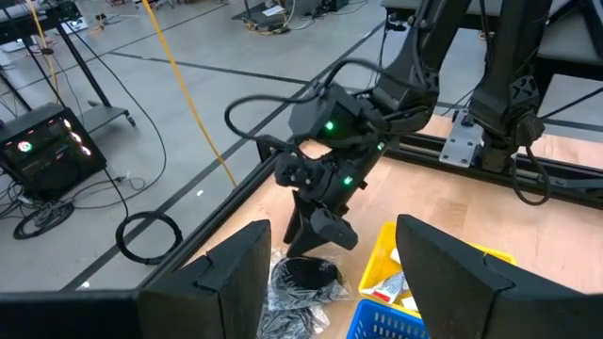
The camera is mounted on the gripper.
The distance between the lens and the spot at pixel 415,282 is 0.09 metres.
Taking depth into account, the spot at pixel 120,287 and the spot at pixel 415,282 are 1.66 metres apart.
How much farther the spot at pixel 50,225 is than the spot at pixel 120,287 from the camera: 0.38 metres.
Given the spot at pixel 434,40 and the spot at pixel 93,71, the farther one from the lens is the spot at pixel 93,71.
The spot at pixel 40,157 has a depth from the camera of 1.87 metres.
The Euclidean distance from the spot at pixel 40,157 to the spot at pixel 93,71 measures 2.26 metres.
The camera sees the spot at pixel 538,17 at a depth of 0.35 metres.
